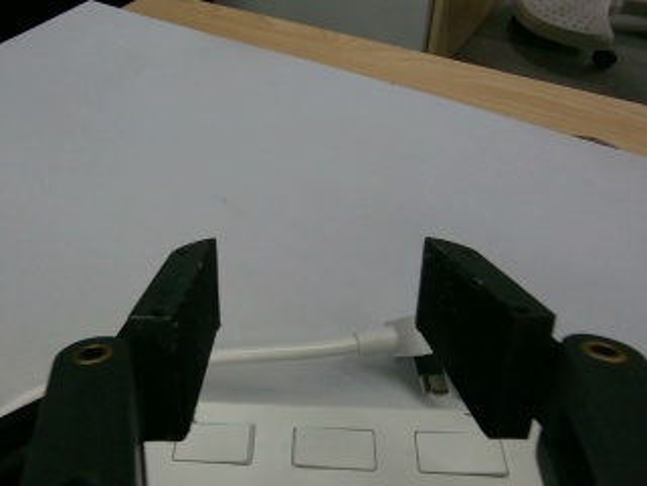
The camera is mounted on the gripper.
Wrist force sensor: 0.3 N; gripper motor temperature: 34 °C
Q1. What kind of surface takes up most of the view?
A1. A plain white tabletop

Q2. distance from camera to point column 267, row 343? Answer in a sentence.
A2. From the viewpoint of this photo, point column 267, row 343 is 21.2 cm away.

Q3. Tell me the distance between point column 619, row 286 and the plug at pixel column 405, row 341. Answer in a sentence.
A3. Measured in 3D, the distance from point column 619, row 286 to the plug at pixel column 405, row 341 is 12.6 cm.

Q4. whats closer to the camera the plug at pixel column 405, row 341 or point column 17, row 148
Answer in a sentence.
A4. From the camera's viewpoint, the closer of the plug at pixel column 405, row 341 and point column 17, row 148 is the plug at pixel column 405, row 341.

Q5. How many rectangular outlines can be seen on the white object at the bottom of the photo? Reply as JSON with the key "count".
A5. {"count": 3}

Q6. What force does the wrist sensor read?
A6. 0.3 N

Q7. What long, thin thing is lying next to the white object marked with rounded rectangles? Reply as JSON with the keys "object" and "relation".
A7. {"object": "white cable", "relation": "next to"}

